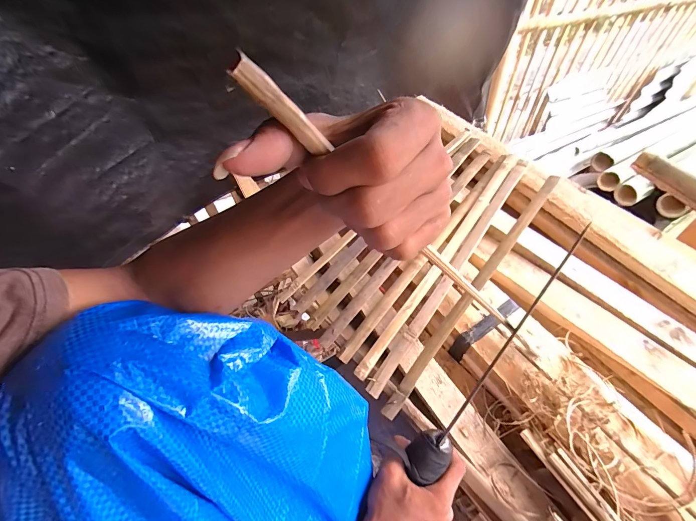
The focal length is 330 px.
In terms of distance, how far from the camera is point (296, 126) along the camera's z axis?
0.128 metres

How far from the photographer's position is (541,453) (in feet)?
1.329

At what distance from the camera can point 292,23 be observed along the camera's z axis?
0.672 m

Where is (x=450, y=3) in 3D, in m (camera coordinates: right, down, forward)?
(0.255, -0.642, 0.836)

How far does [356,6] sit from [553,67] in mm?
1099

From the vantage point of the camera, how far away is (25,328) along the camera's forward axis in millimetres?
212

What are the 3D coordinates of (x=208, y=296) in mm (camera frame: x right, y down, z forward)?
(-110, 29, 265)

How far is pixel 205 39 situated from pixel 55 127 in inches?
11.68

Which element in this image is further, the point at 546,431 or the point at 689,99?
the point at 689,99

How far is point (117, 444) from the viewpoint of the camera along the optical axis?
0.607 feet

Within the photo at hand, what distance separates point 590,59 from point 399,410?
5.618ft

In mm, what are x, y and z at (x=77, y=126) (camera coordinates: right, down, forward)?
(-469, -232, 582)

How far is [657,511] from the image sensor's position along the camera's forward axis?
0.358 metres

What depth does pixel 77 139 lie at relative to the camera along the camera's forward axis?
0.588m

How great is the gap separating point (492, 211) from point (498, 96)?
3.259 ft

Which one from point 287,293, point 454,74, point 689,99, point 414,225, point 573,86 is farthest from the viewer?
point 689,99

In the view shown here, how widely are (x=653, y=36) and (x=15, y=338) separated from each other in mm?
2516

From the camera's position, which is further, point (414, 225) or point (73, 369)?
point (73, 369)

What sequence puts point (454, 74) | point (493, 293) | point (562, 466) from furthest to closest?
1. point (454, 74)
2. point (493, 293)
3. point (562, 466)

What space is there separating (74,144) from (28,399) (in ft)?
1.866

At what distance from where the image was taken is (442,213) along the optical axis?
0.177 metres

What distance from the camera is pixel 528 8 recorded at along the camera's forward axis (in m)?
1.148

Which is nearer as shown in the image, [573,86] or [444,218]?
[444,218]
